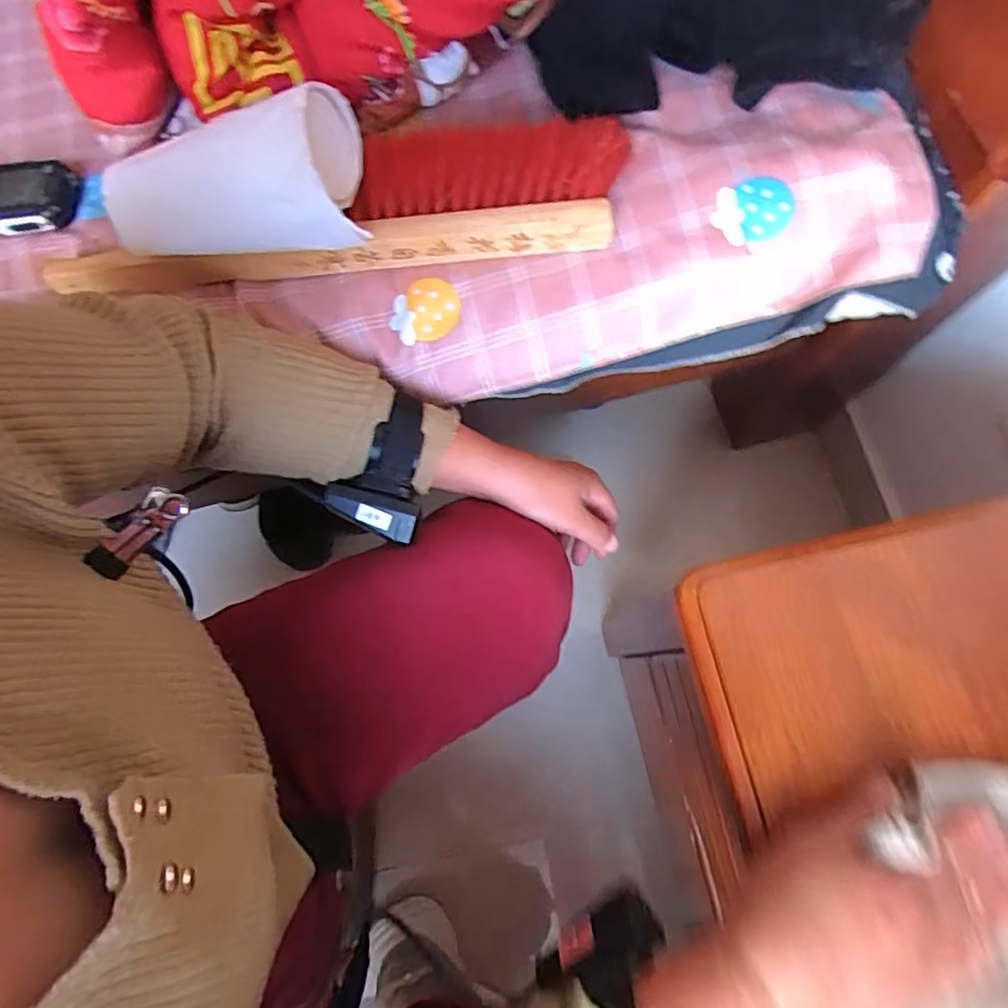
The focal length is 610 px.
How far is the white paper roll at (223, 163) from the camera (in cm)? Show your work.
Edge pixels: (101, 179), (363, 163)
Real size ≈ 16.4 cm
Size in pixels = √((363 - 101)² + (179 - 163)²) = 262 px
Distance = focal length × real size / size in pixels = 610 × 16.4 / 262 = 38.2 cm
